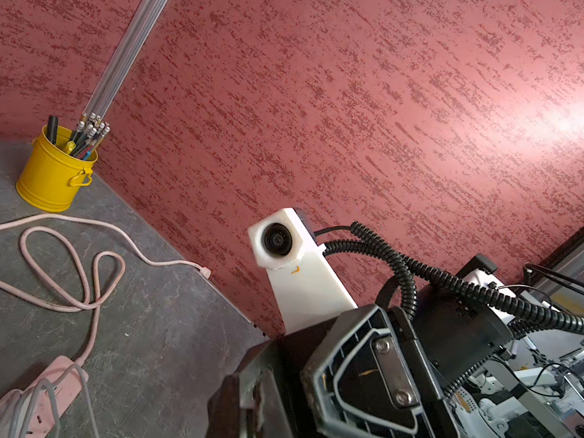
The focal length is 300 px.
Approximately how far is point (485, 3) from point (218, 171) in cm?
62.8

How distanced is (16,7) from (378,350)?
672mm

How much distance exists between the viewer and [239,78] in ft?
2.296

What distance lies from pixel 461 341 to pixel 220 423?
199 mm

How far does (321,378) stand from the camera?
0.109 metres

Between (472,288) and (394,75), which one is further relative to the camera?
(394,75)

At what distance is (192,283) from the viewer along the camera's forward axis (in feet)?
2.163

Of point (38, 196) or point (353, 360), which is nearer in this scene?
point (353, 360)

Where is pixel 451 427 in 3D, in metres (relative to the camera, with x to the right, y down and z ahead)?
(0.072, 0.091, 0.157)

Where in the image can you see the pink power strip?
(40, 397)

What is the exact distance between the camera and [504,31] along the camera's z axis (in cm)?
65.9

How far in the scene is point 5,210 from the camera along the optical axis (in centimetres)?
42.5

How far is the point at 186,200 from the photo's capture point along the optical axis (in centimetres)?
76.4

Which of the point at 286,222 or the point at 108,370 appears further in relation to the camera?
the point at 108,370

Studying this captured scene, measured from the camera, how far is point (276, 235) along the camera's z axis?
20.1 cm

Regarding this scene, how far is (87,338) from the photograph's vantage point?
1.283 ft

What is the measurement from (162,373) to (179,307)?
0.487ft

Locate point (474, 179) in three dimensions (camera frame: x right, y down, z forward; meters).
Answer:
(0.377, -0.078, 0.713)
